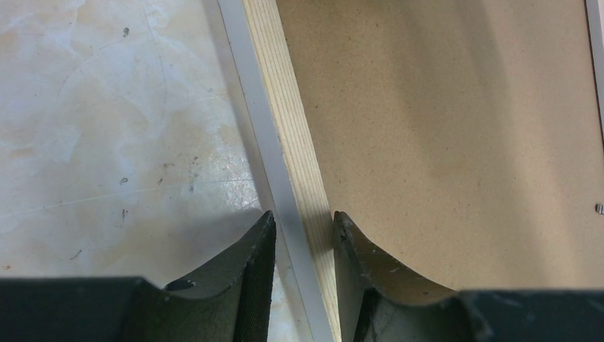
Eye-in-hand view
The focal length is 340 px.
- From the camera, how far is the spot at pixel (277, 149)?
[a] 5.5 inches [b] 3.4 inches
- [a]
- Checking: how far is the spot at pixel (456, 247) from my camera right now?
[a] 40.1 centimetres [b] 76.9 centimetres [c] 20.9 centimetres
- [c]
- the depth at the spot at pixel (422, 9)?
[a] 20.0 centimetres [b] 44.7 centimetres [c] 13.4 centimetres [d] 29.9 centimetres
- [a]
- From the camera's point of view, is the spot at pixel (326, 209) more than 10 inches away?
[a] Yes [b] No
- [b]
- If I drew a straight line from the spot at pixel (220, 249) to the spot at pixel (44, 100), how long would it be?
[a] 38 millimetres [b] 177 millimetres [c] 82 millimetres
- [c]
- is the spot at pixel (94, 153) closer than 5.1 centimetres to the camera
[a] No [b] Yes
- [a]
